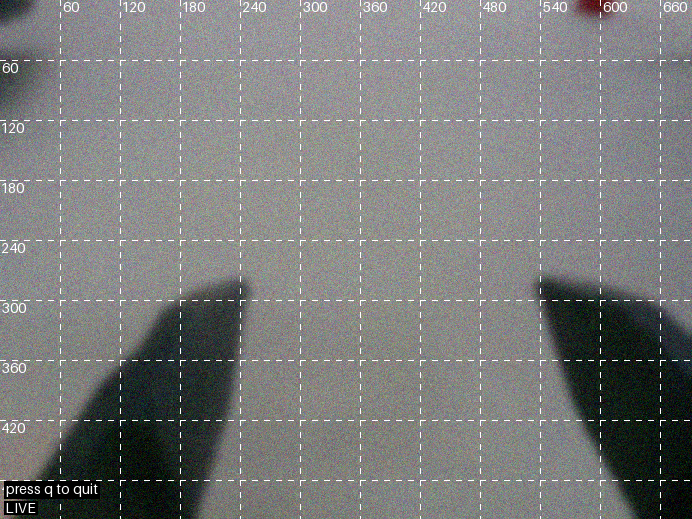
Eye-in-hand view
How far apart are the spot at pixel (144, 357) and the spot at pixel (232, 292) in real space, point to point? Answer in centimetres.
about 2.9 cm
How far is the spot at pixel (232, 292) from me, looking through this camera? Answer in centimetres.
about 9.0 cm
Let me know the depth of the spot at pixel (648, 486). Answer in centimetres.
about 6.5 cm
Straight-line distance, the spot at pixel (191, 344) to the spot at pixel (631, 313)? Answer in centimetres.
about 7.3 cm
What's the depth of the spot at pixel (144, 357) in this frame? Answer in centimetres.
about 6.4 cm
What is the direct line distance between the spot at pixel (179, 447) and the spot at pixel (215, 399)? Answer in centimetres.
about 1.5 cm
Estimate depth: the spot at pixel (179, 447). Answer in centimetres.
about 6.2 cm
